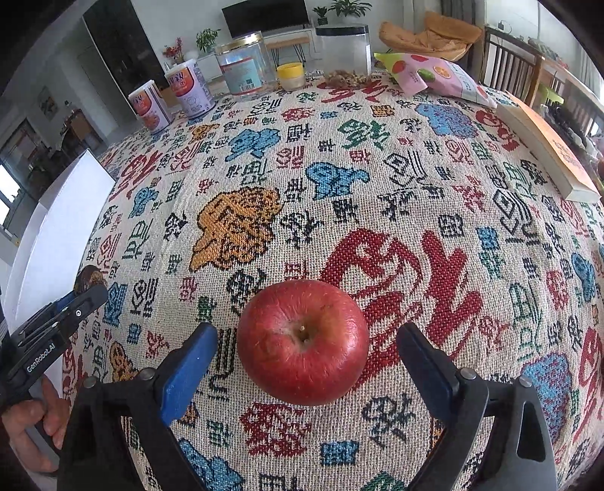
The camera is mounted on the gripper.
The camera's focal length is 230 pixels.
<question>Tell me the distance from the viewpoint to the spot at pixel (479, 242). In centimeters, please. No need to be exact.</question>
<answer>15cm.</answer>
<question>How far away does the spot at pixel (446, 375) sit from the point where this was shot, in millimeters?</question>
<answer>65mm.</answer>
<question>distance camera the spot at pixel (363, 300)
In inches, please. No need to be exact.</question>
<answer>6in.</answer>
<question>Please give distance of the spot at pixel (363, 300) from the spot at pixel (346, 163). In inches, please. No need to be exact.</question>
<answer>5in.</answer>
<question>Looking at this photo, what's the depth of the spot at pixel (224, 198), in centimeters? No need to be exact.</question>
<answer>22cm.</answer>
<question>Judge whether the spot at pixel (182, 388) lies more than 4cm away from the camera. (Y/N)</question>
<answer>Y.</answer>
